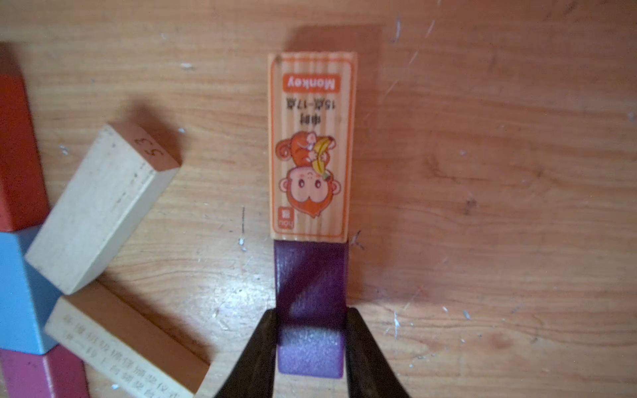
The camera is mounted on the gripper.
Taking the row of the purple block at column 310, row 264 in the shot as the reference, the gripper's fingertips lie below it.
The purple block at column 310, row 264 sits 2.9 centimetres from the gripper's fingertips.
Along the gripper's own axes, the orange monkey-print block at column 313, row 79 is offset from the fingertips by 0.0 centimetres to the left, 8.7 centimetres up and 1.4 centimetres forward.
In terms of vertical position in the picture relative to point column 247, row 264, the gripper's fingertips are further down.
